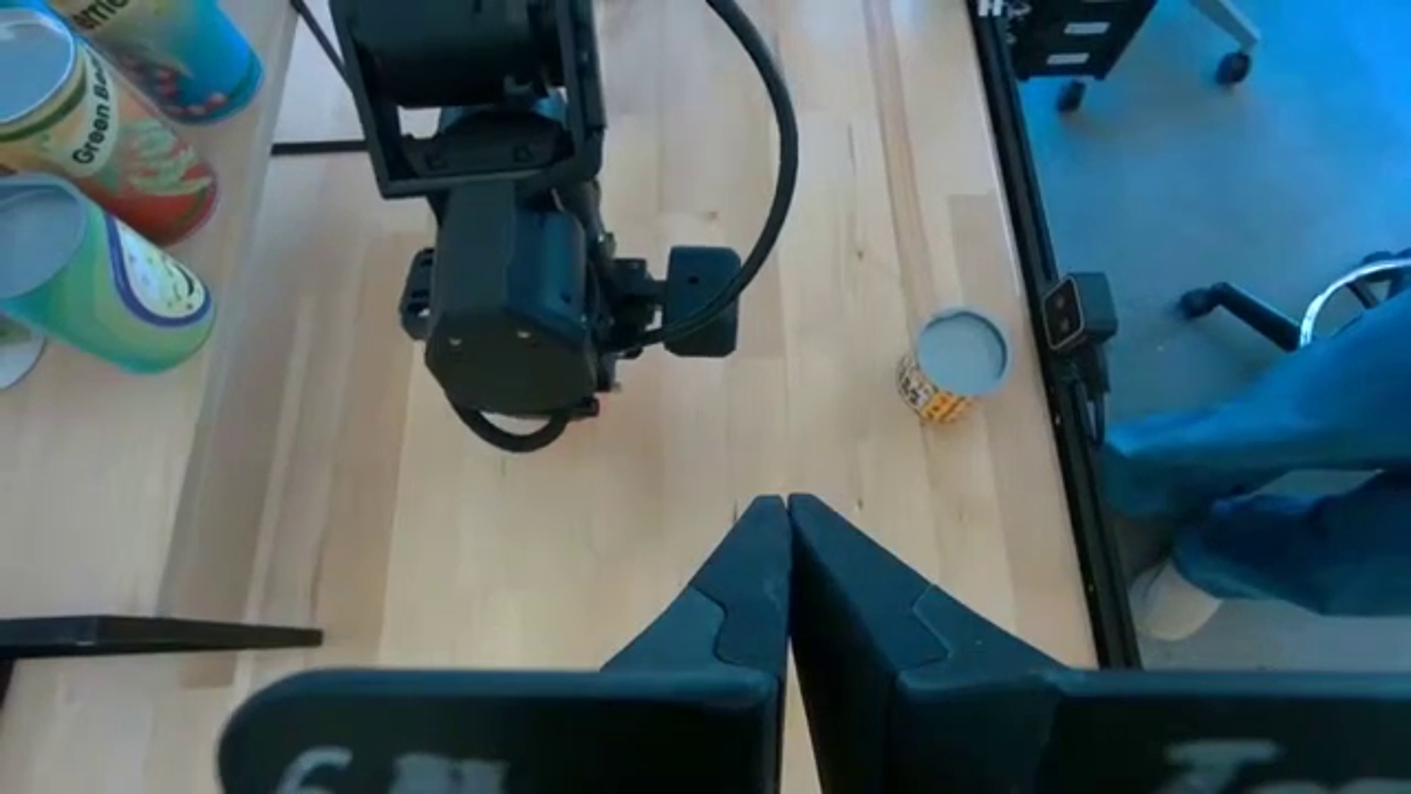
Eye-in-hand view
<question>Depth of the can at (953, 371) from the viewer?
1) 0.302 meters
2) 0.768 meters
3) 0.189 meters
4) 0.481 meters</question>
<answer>4</answer>
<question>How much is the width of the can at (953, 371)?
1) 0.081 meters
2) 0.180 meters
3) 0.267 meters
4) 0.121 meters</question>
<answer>1</answer>
